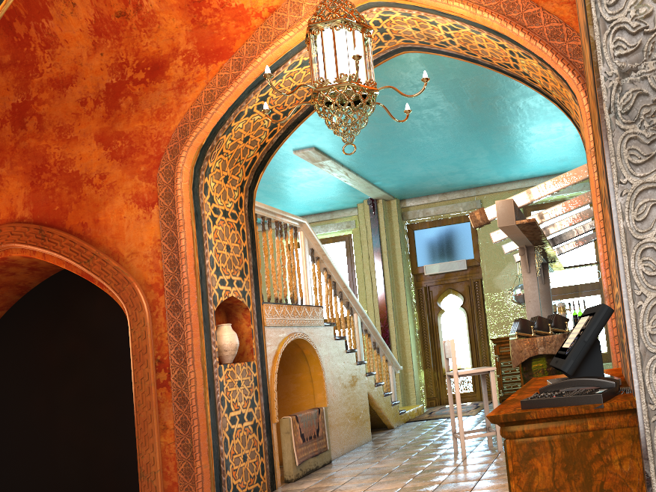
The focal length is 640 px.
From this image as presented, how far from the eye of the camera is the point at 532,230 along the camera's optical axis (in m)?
6.32

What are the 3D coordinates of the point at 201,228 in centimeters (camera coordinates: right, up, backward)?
(-113, 15, -642)

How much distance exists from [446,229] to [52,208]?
8.22 m

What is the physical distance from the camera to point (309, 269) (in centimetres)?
857

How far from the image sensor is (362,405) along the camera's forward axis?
931 cm

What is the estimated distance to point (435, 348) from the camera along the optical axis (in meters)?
13.3

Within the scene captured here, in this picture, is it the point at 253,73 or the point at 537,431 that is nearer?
the point at 537,431

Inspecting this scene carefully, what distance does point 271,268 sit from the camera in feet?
25.5

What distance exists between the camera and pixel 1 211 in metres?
7.11

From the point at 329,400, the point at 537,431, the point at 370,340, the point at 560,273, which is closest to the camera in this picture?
the point at 537,431

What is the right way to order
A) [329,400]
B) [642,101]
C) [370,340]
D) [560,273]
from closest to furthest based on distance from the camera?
[642,101] → [329,400] → [370,340] → [560,273]

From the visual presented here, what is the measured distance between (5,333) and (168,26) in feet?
12.6

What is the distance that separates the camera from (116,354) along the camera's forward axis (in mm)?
7420

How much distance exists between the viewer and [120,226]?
21.5 feet

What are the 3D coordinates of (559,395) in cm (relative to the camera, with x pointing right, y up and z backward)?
(74, -48, -193)

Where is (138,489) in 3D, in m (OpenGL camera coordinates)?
(-1.87, -2.53, -7.12)

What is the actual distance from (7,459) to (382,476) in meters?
4.09

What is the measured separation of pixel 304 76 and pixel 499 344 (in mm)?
7322

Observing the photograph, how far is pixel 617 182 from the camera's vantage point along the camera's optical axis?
5.69 ft

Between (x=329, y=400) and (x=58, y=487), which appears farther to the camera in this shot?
(x=329, y=400)

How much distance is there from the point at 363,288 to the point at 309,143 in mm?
4789

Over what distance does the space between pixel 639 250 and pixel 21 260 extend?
22.1 feet
